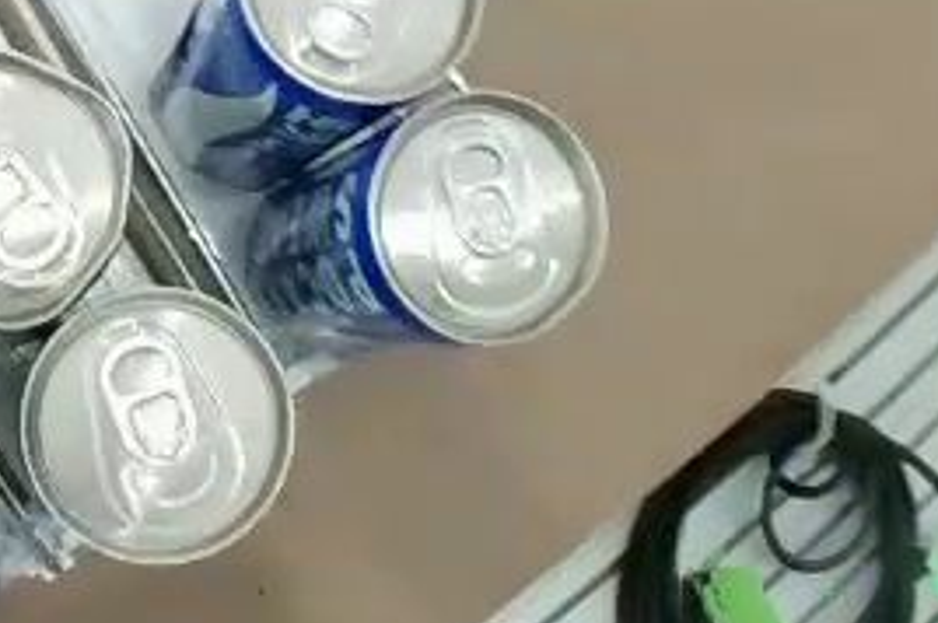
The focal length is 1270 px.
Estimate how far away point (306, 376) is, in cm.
38.1
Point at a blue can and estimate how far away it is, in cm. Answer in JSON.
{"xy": [453, 229], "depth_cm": 25.0}
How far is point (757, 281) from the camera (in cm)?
43.0
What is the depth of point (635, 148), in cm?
42.2
